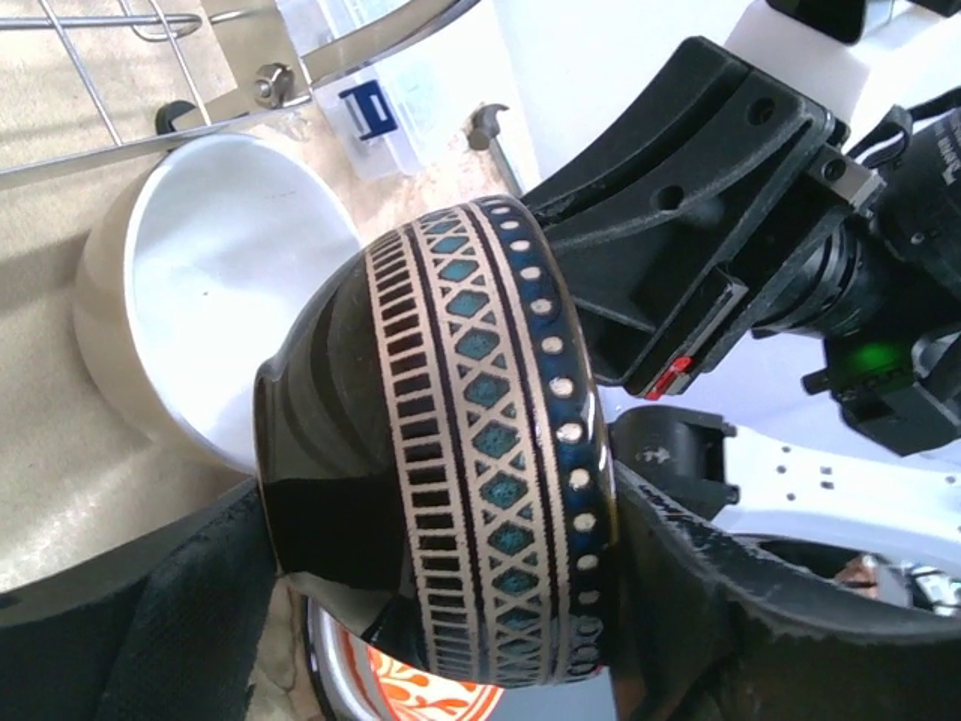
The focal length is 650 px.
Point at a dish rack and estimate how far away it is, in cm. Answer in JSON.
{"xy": [265, 96], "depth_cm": 22.4}
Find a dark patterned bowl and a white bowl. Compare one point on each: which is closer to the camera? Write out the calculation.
Dark patterned bowl: at (436, 461), depth ~ 10.9 cm
White bowl: at (224, 236), depth ~ 25.5 cm
Compare the depths: 10.9 < 25.5
Closer: dark patterned bowl
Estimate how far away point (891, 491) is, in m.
0.415
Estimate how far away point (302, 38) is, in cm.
21.9
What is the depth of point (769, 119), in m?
0.173
